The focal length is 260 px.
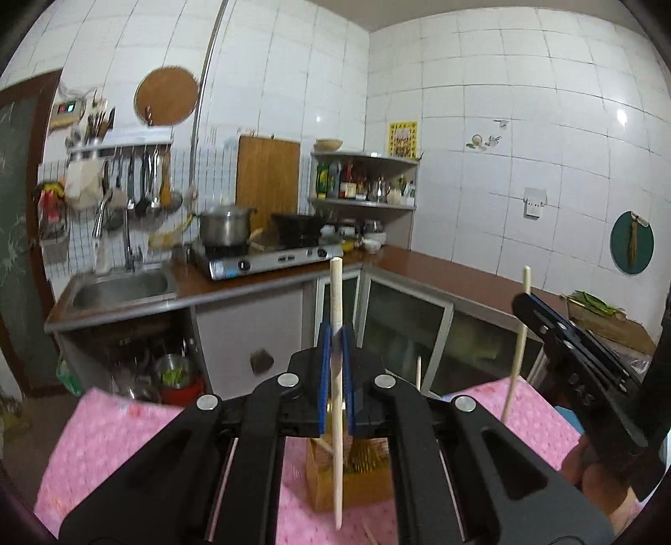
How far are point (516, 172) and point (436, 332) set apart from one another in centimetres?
104.8

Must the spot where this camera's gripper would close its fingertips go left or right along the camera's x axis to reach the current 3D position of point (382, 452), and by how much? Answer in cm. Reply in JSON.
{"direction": "right", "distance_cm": 5.7}

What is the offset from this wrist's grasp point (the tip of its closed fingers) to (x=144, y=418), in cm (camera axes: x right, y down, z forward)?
(-34.7, 24.1, 18.4)

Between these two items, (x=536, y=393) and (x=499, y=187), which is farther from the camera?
(x=499, y=187)

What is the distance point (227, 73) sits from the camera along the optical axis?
3.586 feet

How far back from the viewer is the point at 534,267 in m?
1.191

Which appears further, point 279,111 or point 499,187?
point 279,111

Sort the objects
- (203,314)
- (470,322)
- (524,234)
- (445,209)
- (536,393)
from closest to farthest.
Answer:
1. (536,393)
2. (203,314)
3. (470,322)
4. (524,234)
5. (445,209)

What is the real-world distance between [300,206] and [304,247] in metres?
0.611

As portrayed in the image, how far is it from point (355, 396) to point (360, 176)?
177.3cm

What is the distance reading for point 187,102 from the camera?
0.995 metres

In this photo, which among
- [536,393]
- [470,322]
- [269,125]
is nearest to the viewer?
[536,393]

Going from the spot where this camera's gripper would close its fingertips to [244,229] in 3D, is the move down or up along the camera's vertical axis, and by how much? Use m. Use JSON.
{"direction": "up", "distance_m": 0.204}

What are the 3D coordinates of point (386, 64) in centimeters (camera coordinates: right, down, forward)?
(42.4, -167.8, 162.8)

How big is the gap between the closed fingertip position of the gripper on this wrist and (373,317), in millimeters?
1362

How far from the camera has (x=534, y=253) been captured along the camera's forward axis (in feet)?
3.868

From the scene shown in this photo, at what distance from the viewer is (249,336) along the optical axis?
110.3 centimetres

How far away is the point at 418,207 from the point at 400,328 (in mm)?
881

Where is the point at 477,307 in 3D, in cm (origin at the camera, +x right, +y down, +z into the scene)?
(59.2, 16.9, 96.3)

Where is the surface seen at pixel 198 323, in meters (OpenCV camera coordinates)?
(-0.534, 0.218, 0.899)

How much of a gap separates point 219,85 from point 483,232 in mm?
1807

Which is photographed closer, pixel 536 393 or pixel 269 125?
pixel 536 393

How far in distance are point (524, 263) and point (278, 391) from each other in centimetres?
162.7

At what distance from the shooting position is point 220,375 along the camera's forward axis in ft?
3.370

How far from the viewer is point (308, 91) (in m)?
1.493

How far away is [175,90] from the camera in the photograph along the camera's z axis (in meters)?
0.921

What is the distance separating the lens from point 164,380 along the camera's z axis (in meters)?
0.915
